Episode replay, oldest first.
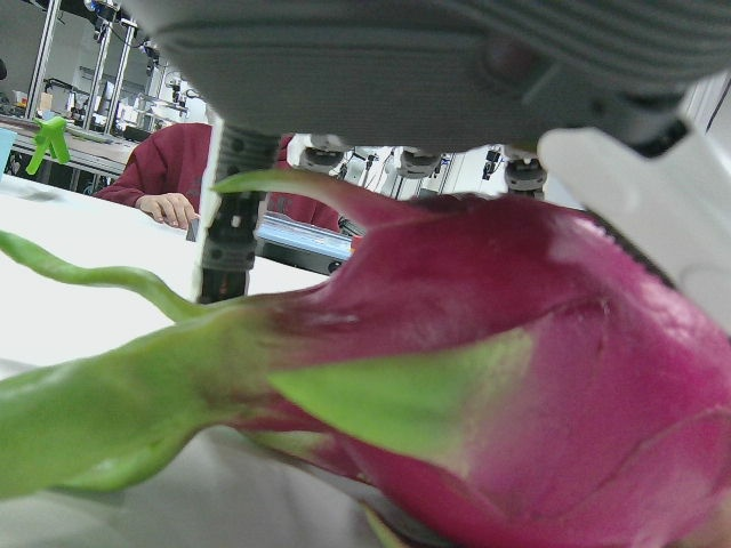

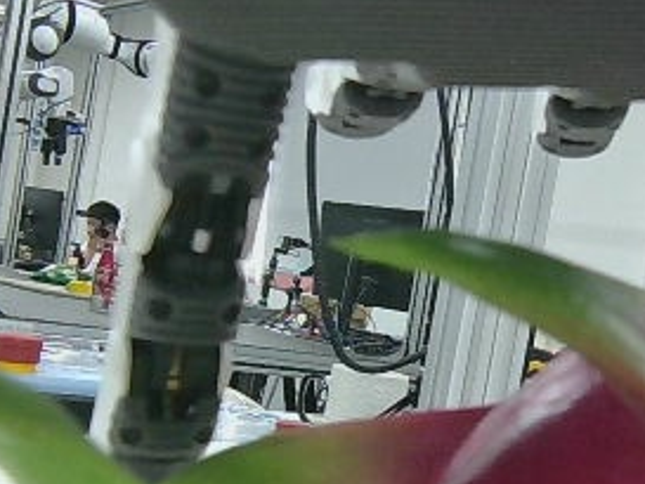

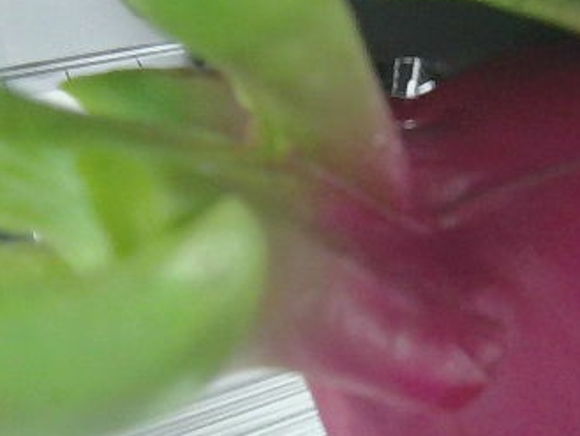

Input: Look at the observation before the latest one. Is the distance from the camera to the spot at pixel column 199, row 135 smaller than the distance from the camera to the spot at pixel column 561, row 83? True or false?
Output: False.
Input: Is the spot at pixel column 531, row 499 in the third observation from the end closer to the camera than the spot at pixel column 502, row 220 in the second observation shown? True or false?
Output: True.
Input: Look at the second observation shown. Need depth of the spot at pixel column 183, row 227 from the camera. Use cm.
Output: 13.0 centimetres.
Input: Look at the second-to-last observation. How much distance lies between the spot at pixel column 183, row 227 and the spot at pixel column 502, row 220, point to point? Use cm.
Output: 57.0 centimetres.
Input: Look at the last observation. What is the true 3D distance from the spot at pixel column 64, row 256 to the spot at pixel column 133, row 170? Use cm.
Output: 1.2 centimetres.
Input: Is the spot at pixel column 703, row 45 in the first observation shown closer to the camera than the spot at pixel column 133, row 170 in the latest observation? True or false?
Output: True.
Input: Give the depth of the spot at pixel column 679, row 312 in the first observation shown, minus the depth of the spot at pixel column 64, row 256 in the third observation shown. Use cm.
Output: 2.3 centimetres.
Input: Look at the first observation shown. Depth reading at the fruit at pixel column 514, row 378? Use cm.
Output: 10.8 centimetres.
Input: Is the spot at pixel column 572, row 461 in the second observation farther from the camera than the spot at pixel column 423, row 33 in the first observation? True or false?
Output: True.
